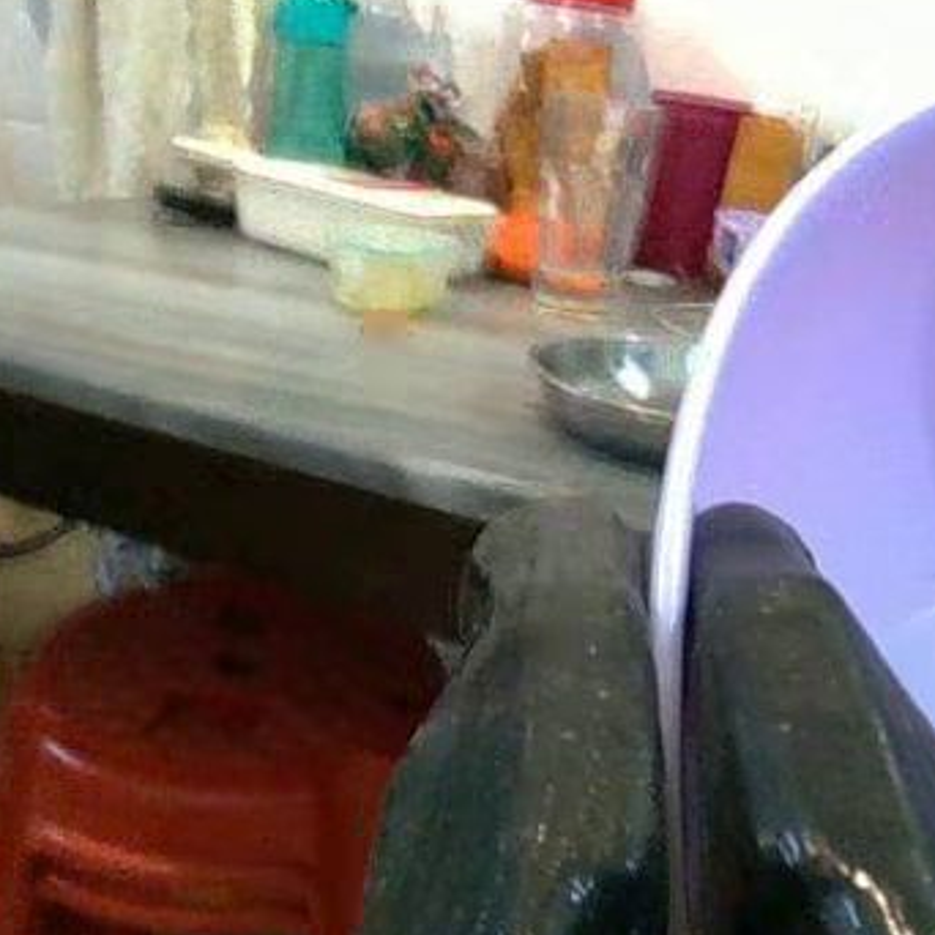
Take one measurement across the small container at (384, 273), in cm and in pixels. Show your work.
Real span ≈ 7.9 cm
Edges: (332, 273), (449, 273)
Span in pixels = 449 - 332 = 117 px
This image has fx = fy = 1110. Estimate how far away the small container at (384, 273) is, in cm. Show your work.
Depth = focal length · real span / span in pixels = 1110 · 7.9 / 117 = 74.9 cm
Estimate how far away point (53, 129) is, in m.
1.22
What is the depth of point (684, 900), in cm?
7.0
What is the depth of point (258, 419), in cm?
49.0
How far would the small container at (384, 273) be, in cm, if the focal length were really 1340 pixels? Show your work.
Depth = focal length · real span / span in pixels = 1340 · 7.9 / 117 = 90.5 cm
